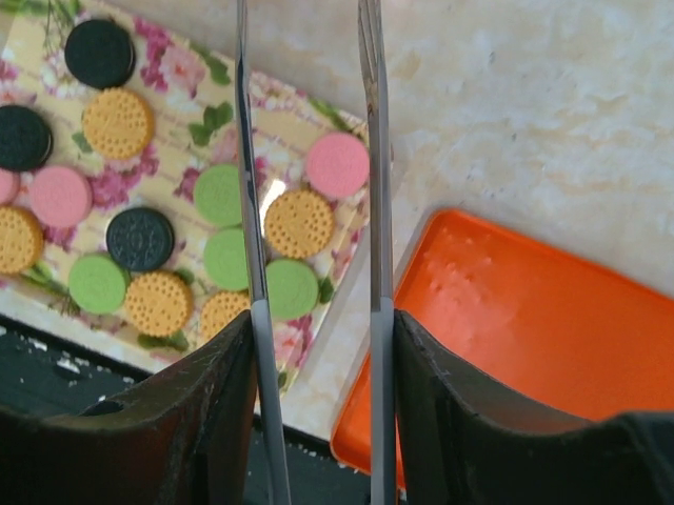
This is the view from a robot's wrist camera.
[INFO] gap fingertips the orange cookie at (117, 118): 9.8 inches
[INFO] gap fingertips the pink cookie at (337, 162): 7.3 inches
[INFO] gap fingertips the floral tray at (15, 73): 12.6 inches
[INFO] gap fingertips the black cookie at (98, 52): 10.9 inches
